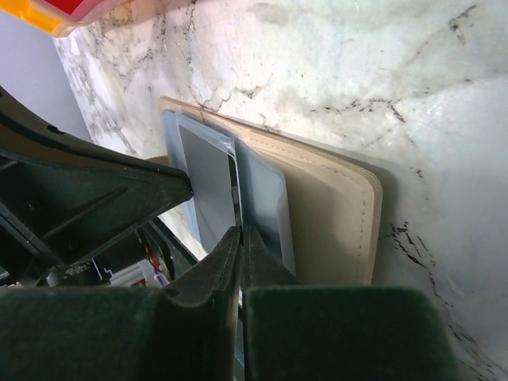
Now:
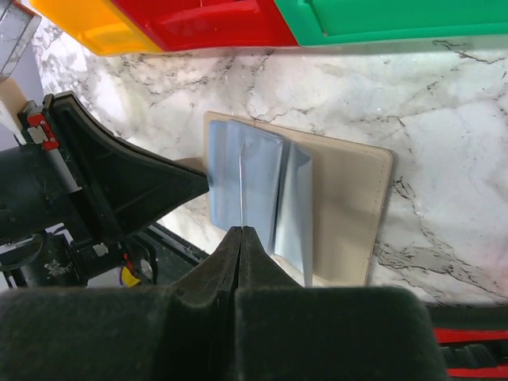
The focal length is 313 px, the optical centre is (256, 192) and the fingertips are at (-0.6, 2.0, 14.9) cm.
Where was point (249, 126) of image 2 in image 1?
[194, 120]
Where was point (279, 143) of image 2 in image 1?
[229, 146]
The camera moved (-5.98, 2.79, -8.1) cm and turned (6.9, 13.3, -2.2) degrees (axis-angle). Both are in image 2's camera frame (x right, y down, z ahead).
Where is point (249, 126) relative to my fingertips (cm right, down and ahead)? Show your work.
In image 1: (194, 120)
Lens distortion: small
Corrected for the turn = (194, 120) rotated by (-6.9, -13.3, 2.2) degrees = (118, 151)
Shift in x = 118 - 249 = -131 px
Pixels from centre = 118 - 256 = -138 px
Depth = (focal length · move right - pixels from centre · move ahead) / shift = (313 · (-5.98) - (-138) · (-8.1)) / (-131) = (-1871.74 - 1117.8) / (-131) = -2989.54 / (-131) = 22.8 cm
Right of the camera = (x - centre x) · depth / focal length = (249 - 256) · 22.8 / 313 = -0.5 cm
Down from the camera = (y - centre y) · depth / focal length = (126 - 192) · 22.8 / 313 = -4.8 cm
Offset = (right, down, depth) - fingertips = (-0.5, -4.8, 22.8) - (-0.6, 2.0, 14.9) = (0.1, -6.8, 7.9) cm
Would closing now pinch that exact spot? no
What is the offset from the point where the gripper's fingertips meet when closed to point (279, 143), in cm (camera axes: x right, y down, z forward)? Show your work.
In image 1: (229, 146)
Lens distortion: small
Corrected for the turn = (229, 146) rotated by (-6.9, -13.3, 2.2) degrees = (155, 180)
Shift in x = 155 - 279 = -124 px
Pixels from centre = 155 - 256 = -101 px
Depth = (focal length · move right - pixels from centre · move ahead) / shift = (313 · (-5.98) - (-101) · (-8.1)) / (-124) = (-1871.74 - 818.1) / (-124) = -2689.84 / (-124) = 21.7 cm
Right of the camera = (x - centre x) · depth / focal length = (279 - 256) · 21.7 / 313 = 1.6 cm
Down from the camera = (y - centre y) · depth / focal length = (143 - 192) · 21.7 / 313 = -3.4 cm
Offset = (right, down, depth) - fingertips = (1.6, -3.4, 21.7) - (-0.6, 2.0, 14.9) = (2.2, -5.4, 6.8) cm
Would closing now pinch that exact spot? no
